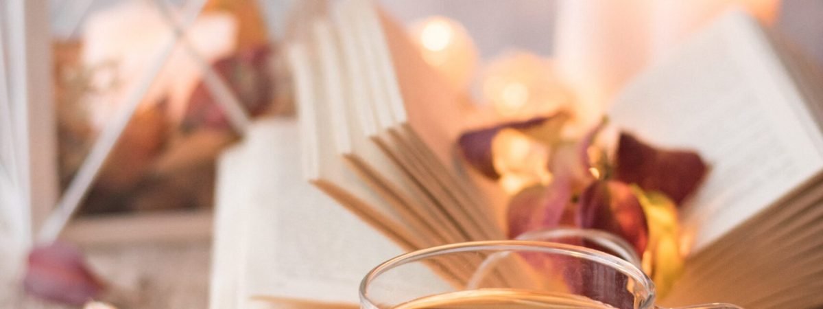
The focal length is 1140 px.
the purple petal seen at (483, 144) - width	20 mm
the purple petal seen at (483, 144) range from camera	455 mm
